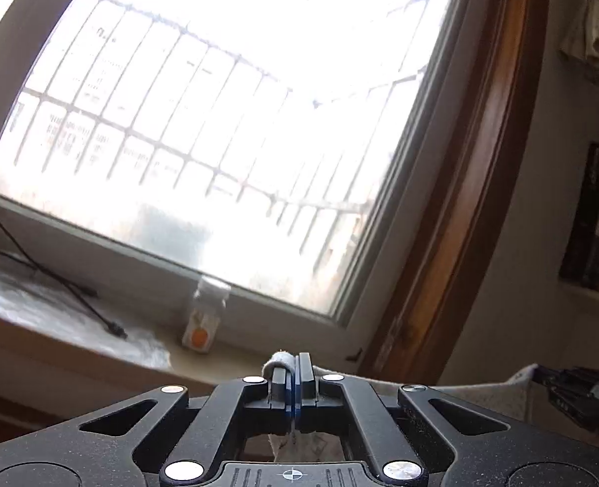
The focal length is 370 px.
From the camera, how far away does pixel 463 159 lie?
61.3 centimetres

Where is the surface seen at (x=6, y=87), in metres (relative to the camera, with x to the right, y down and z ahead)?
(-0.355, -0.199, 0.319)

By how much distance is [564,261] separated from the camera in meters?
0.744

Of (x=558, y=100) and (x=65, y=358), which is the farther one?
(x=558, y=100)

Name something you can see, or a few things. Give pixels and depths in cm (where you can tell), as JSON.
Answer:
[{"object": "orange label", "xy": [206, 317], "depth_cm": 43.4}, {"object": "large barred window", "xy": [206, 120]}, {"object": "pale sill", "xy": [239, 360], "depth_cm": 46.8}, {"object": "black cable", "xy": [37, 264]}]

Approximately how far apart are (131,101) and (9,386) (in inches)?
15.03

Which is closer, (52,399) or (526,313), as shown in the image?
(52,399)

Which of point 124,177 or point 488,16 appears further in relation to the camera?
point 488,16

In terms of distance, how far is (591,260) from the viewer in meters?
0.688

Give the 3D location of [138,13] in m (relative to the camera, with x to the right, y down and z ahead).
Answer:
(-0.216, -0.319, 0.403)

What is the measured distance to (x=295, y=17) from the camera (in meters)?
0.508

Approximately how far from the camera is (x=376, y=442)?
0.065 metres

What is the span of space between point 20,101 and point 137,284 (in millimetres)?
296

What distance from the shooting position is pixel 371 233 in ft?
2.039

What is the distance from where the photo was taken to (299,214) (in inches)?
22.57

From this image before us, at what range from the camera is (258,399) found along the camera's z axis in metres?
0.098

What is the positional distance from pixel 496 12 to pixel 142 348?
0.929 metres

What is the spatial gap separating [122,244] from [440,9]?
766mm
